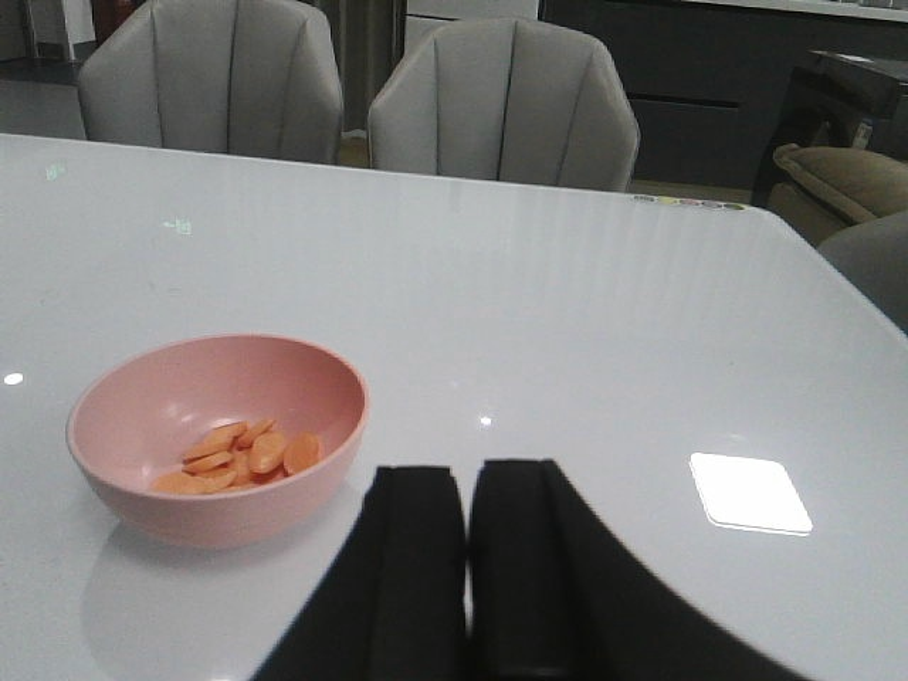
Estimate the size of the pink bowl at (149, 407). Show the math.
True size ≈ 12.3 cm
Edges: (68, 441), (359, 441)
Size in pixels = 359 − 68 = 291 px
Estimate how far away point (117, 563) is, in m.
0.320
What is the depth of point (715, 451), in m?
0.433
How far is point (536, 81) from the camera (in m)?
1.289
